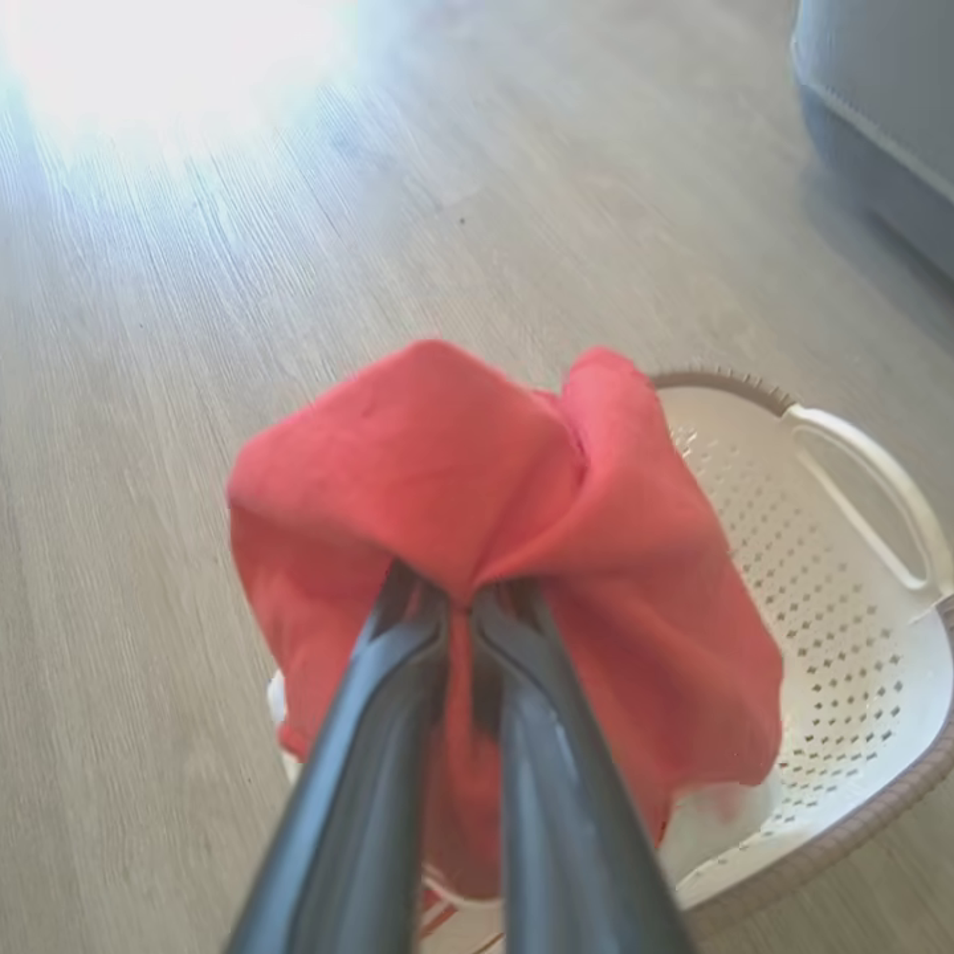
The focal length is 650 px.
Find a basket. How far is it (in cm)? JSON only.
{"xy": [847, 574], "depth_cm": 34.2}
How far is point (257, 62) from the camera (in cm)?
85.4
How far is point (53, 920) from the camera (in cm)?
42.2
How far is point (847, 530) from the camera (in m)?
0.33
